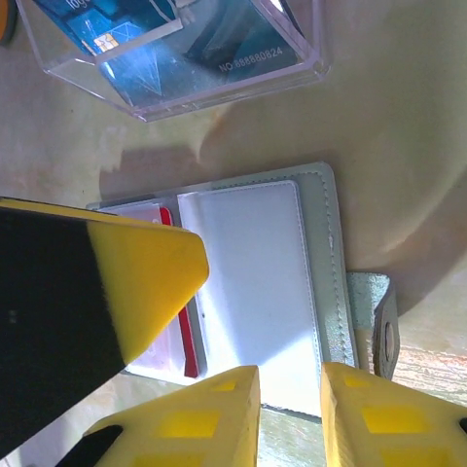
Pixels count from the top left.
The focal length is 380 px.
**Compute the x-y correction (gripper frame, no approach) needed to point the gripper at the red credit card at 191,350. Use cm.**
left by 4.7 centimeters / down by 5.7 centimeters

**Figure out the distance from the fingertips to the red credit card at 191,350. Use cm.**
approximately 10.5 centimeters

